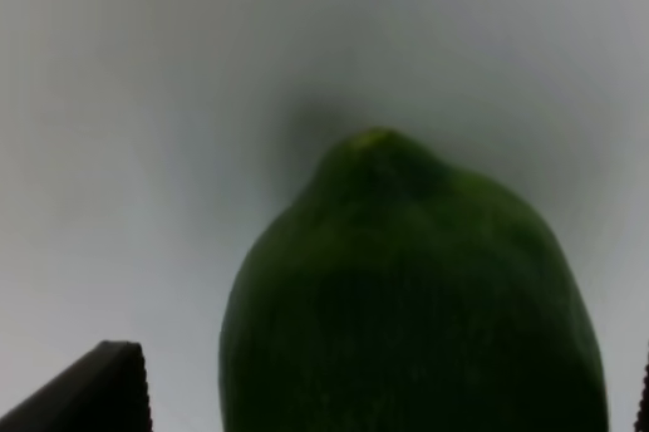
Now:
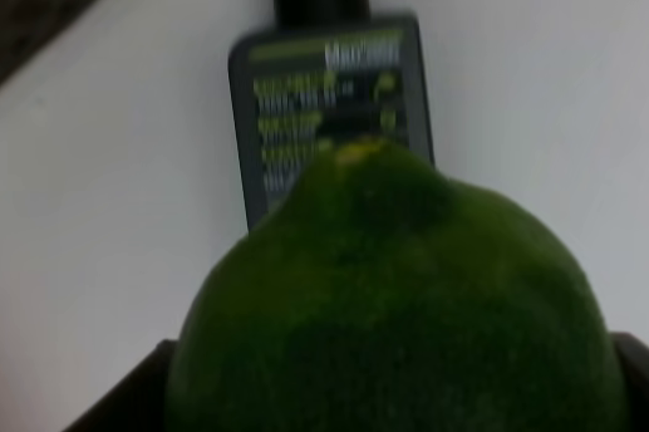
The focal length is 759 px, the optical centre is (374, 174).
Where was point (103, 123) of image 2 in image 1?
out of view
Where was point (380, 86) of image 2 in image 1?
out of view
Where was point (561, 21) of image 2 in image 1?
out of view
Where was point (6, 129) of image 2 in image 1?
out of view
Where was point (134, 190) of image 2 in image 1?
out of view
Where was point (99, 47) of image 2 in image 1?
out of view
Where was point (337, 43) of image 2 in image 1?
out of view
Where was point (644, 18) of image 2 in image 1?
out of view
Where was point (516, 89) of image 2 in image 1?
out of view
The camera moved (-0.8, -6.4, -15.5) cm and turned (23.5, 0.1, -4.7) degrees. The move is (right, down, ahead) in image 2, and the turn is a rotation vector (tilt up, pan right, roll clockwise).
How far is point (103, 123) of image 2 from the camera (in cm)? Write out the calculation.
Same point in image 1: out of view, so can't triangulate
Depth by eye ≈ 27.7 cm
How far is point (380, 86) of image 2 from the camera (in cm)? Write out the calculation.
Same point in image 1: out of view, so can't triangulate
Depth by eye ≈ 23.9 cm
